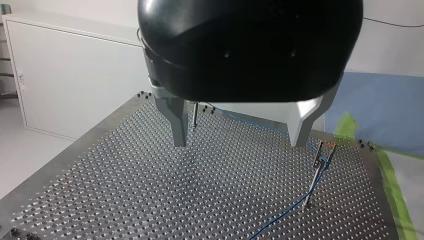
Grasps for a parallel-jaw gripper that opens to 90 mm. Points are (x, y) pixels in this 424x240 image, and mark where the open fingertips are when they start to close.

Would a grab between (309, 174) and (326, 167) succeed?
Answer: No

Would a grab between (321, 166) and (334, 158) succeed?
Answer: No

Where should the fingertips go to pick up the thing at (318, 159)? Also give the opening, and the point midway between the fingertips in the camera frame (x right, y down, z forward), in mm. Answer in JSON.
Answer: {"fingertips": [[310, 153], [324, 158]], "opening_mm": 30, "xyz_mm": [212, 56, 633]}

